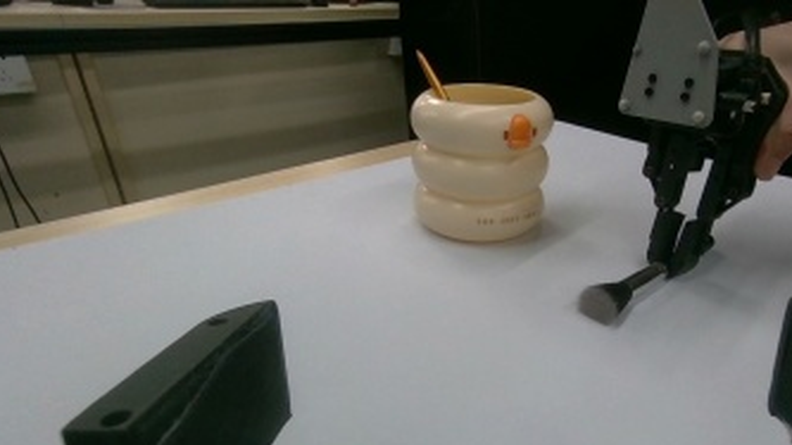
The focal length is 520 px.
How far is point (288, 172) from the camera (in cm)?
56.5
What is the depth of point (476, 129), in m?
0.34
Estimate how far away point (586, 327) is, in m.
0.29
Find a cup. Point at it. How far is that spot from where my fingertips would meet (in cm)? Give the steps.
Where the fingertips would meet: at (522, 315), depth ~ 11.2 cm
Cup: at (481, 158), depth ~ 35.0 cm
Ahead = object depth - fingertip depth = 35.0 - 11.2 = 23.8 cm
Right of the fingertips ~ -0.5 cm
Down from the fingertips ~ -9.3 cm
Distance = sqrt(ahead**2 + right**2 + down**2) = sqrt(23.8**2 + (-0.5)**2 + (-9.3)**2) = 25.6 cm
